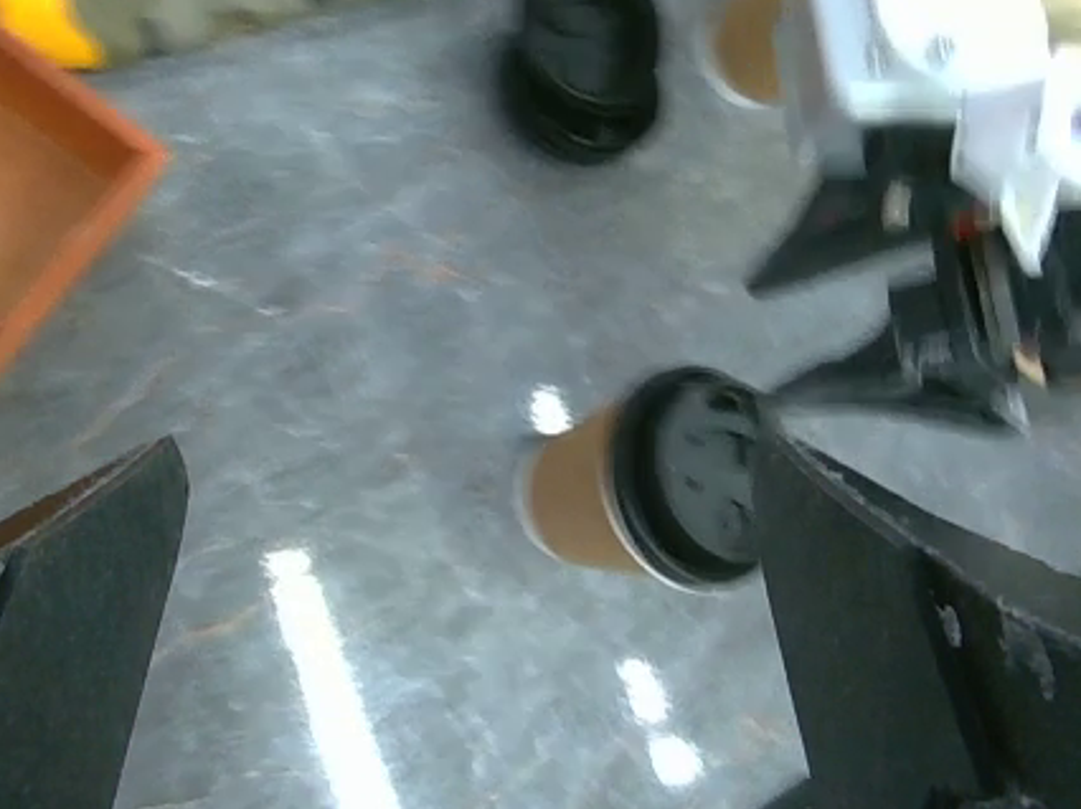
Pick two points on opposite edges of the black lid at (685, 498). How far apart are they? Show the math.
Real span ≈ 8.2 cm
Edge pixels: (685, 368), (685, 584)
Apparent span = 584 − 368 = 216 px
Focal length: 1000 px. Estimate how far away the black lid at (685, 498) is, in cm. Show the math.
Depth = focal length × real span / apparent span = 1000 × 8.2 / 216 = 38.0 cm
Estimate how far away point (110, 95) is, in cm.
41.3
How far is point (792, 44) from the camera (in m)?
0.207
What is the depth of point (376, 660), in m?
0.413
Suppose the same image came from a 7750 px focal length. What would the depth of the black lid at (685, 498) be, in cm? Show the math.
Depth = focal length × real span / apparent span = 7750 × 8.2 / 216 = 294.2 cm
